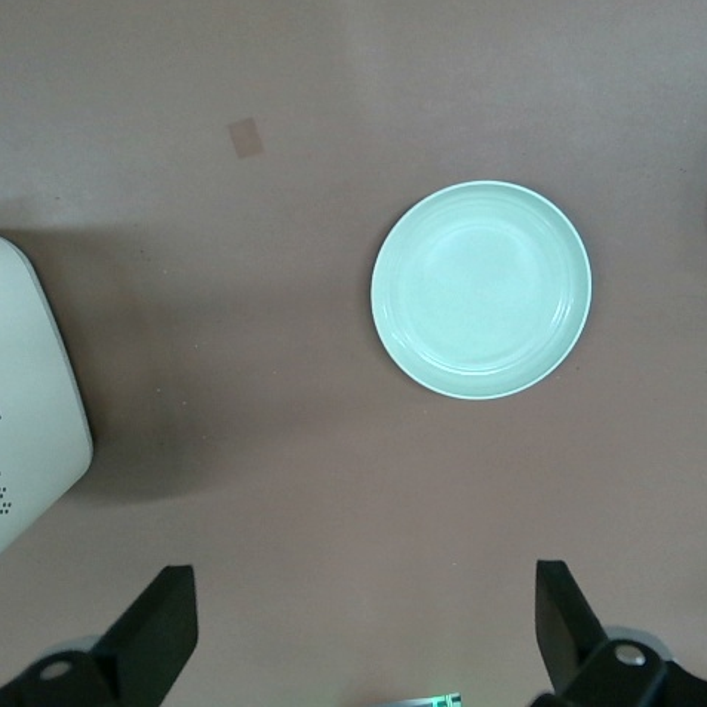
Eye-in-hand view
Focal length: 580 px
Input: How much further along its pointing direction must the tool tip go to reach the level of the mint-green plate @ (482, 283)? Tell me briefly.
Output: 376mm along the approach axis.
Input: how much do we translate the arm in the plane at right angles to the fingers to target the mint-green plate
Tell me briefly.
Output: That's 80mm right and 98mm up.
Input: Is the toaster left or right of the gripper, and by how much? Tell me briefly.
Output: From here, 296mm left.
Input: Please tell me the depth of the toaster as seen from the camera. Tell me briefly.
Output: Roughly 436mm from the viewpoint.
